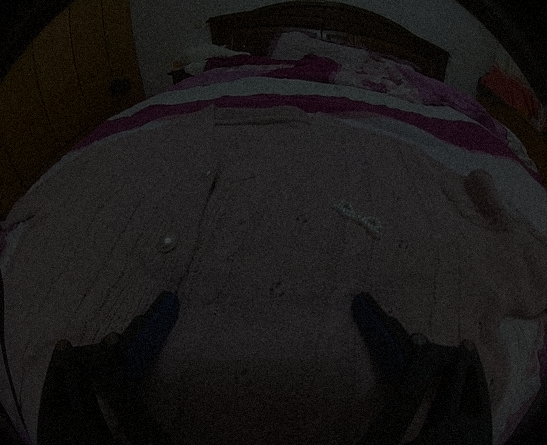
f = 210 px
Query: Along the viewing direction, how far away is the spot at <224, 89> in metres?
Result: 0.468m.
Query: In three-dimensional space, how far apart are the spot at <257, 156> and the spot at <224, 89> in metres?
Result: 0.445m.
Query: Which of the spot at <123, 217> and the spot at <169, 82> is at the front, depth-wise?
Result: The spot at <123, 217>.
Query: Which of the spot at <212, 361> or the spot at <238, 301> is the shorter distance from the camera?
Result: The spot at <212, 361>.
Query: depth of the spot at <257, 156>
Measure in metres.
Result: 0.183m.
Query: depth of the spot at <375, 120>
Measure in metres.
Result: 0.231m.
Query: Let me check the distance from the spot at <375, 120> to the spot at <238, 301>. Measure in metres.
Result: 0.287m.
